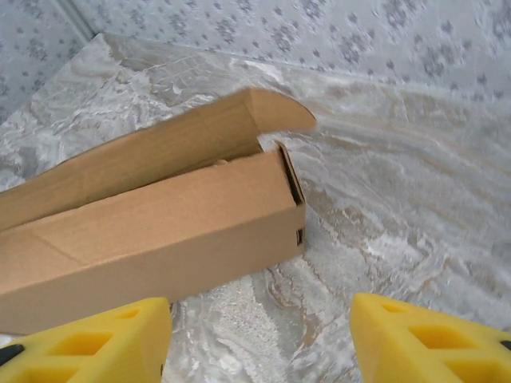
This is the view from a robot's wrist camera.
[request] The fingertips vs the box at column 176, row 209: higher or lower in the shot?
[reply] lower
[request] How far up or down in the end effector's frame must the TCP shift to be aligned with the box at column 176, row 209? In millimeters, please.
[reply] 30 millimeters down
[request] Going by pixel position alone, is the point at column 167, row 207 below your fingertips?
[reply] no
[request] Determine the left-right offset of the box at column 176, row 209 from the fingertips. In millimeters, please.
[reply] 55 millimeters to the left
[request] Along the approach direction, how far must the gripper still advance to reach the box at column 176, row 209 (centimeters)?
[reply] ~12.0 centimeters
